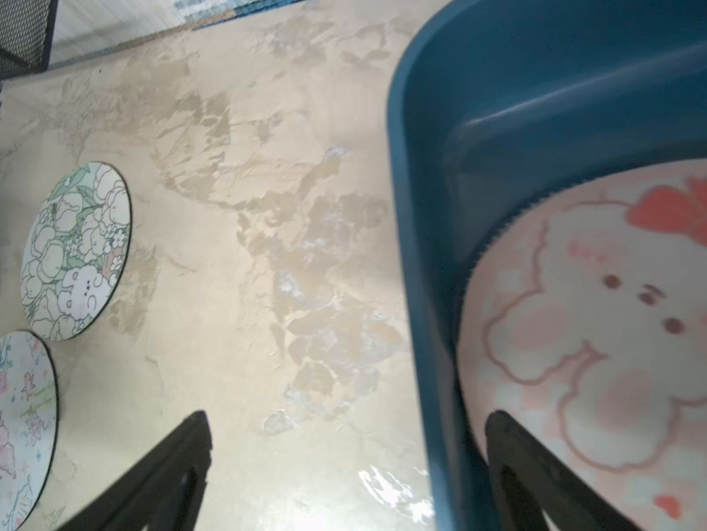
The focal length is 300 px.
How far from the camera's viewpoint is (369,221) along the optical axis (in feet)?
0.695

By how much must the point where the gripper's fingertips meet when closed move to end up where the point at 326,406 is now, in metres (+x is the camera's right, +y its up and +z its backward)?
(-0.017, -0.038, -0.104)

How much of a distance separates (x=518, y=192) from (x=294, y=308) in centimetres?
16.5

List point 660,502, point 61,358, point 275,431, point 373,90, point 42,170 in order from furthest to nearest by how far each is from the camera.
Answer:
point 42,170, point 61,358, point 373,90, point 275,431, point 660,502

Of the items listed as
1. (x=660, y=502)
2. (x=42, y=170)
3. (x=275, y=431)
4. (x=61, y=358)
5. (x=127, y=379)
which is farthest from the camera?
(x=42, y=170)

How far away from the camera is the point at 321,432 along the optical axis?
0.649ft

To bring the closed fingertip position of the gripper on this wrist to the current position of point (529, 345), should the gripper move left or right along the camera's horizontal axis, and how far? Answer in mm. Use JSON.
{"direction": "right", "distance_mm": 86}

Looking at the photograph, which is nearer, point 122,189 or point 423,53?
point 423,53

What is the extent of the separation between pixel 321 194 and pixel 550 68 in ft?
0.513

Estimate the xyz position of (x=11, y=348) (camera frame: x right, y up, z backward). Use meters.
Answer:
(-0.380, -0.086, -0.324)

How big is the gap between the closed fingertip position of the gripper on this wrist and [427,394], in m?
0.034

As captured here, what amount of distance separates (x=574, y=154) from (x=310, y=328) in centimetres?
19.3

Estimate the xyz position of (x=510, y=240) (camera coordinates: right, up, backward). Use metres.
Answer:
(0.088, 0.013, -0.169)

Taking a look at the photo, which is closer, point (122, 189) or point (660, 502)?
point (660, 502)

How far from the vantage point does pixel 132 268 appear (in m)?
0.283

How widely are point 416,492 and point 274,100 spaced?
29.2cm

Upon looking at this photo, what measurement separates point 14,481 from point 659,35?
59.0 centimetres

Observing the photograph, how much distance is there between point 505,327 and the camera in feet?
0.506

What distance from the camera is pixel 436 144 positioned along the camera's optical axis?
0.187 m

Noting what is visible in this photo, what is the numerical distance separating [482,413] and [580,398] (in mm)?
42

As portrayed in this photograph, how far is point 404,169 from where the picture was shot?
13.1 cm

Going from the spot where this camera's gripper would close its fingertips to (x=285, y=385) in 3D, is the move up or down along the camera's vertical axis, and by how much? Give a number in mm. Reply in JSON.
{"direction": "down", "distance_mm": 30}

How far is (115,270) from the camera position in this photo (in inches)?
11.32

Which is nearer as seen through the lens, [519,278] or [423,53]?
[423,53]

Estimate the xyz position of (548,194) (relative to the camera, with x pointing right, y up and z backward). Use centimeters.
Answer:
(11.5, 3.9, -17.7)

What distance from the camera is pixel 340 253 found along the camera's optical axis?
0.706ft

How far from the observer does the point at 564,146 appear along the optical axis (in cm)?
17.8
